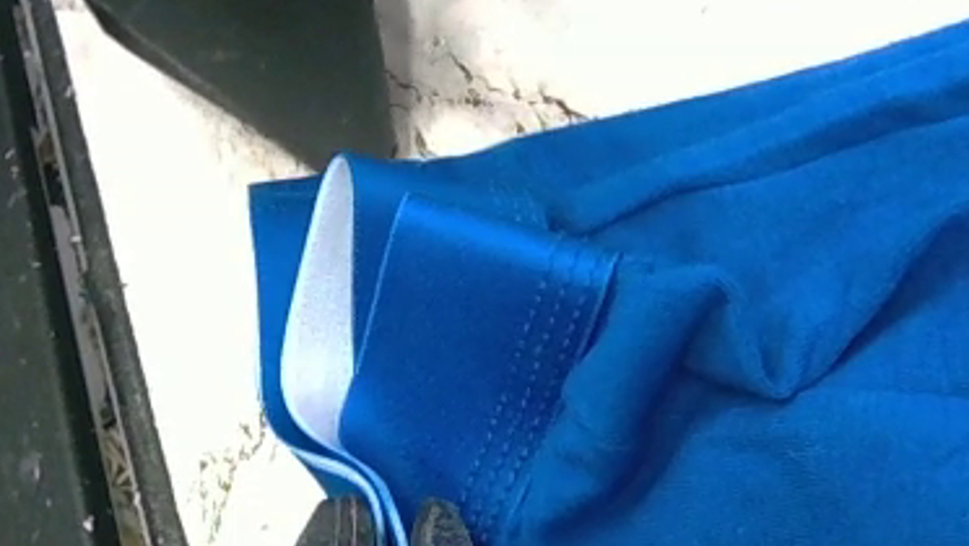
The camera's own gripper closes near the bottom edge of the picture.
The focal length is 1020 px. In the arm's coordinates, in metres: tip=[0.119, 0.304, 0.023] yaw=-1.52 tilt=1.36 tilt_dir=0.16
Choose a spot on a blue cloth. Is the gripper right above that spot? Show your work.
Blue cloth: at (832, 386)
Going straight down, the gripper lands at: (399, 528)
Offset right in the picture ≈ 0.062 m
Offset up in the picture ≈ 0.010 m
Picture right, in the arm's axes = (cos(yaw), sin(yaw)) = (cos(-1.52), sin(-1.52)) = (0.051, -0.999)
Picture up, in the arm's axes = (-sin(yaw), cos(yaw)) = (0.999, 0.051)
Move = offset right * picture right + offset up * picture up = 0.062 * (0.051, -0.999) + 0.010 * (0.999, 0.051) = (0.013, -0.061) m
New position = tip + move = (0.119, 0.304) + (0.013, -0.061) = (0.132, 0.243) m
Length of the move = sqrt(0.013^2 + (-0.061)^2) = 0.062 m
Lined up (within 0.02 m)? 0.062 >= 0.02, so no
